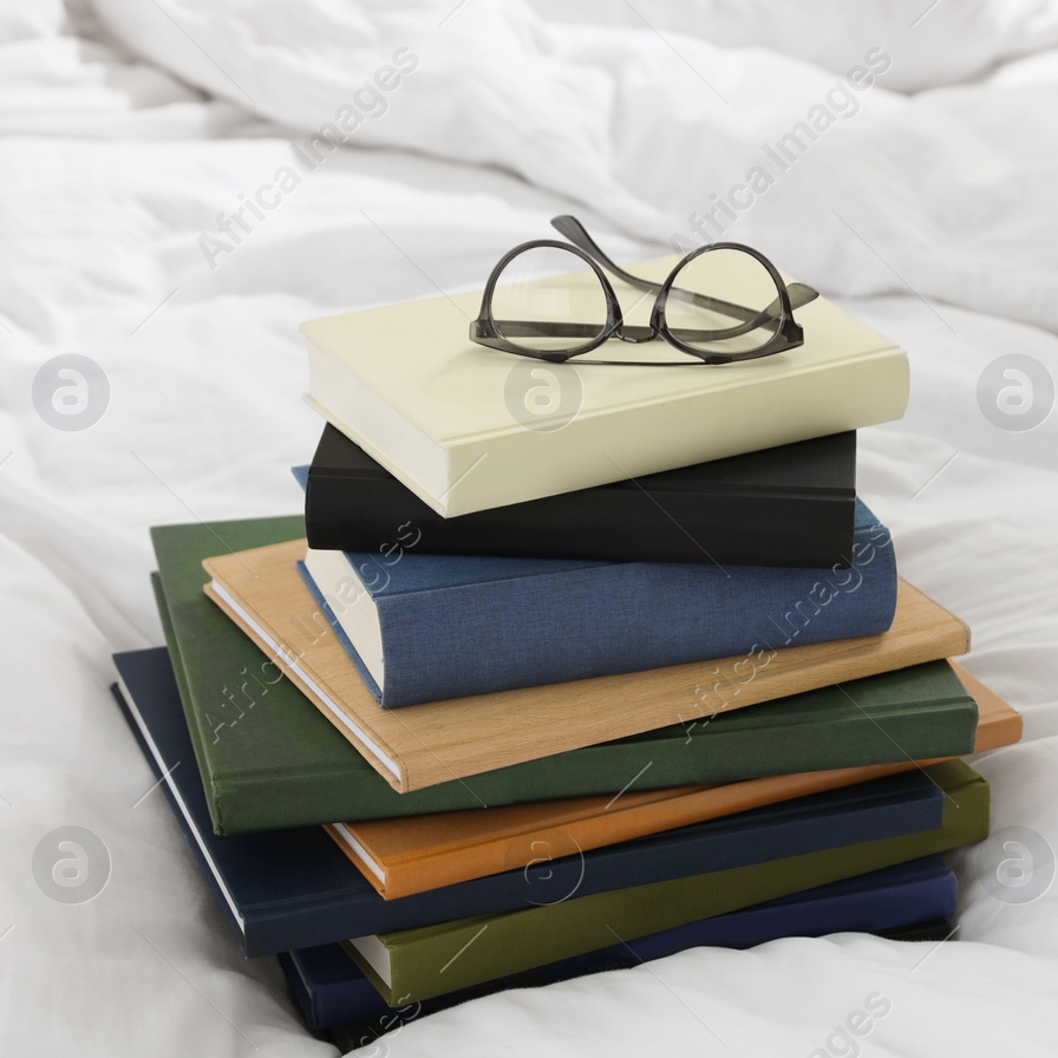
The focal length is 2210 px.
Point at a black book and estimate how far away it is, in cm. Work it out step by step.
Position in the image: (607, 516)
Edges: (305, 513), (853, 504)
Size in the image = √((853 − 305)² + (513 − 504)²) = 548 px
Physical size ≈ 21.3 cm
Depth = focal length × physical size ÷ size in the image = 2210 × 21.3 ÷ 548 = 85.9 cm
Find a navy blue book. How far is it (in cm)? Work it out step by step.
Position in the image: (345, 903)
Edges: (185, 830), (940, 824)
Size in the image = √((940 − 185)² + (830 − 824)²) = 755 px
Physical size ≈ 29.4 cm
Depth = focal length × physical size ÷ size in the image = 2210 × 29.4 ÷ 755 = 86.1 cm
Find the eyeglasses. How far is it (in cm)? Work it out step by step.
Position in the image: (679, 312)
Edges: (483, 301), (815, 296)
Size in the image = √((815 − 483)² + (301 − 296)²) = 332 px
Physical size ≈ 13.9 cm
Depth = focal length × physical size ÷ size in the image = 2210 × 13.9 ÷ 332 = 92.5 cm
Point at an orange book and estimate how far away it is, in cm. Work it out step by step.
Position in the image: (600, 815)
Edges: (356, 866), (1019, 730)
Size in the image = √((1019 − 356)² + (866 − 730)²) = 677 px
Physical size ≈ 25.9 cm
Depth = focal length × physical size ÷ size in the image = 2210 × 25.9 ÷ 677 = 84.5 cm
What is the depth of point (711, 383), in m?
0.869
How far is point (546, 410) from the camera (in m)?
0.845
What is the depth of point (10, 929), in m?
0.785
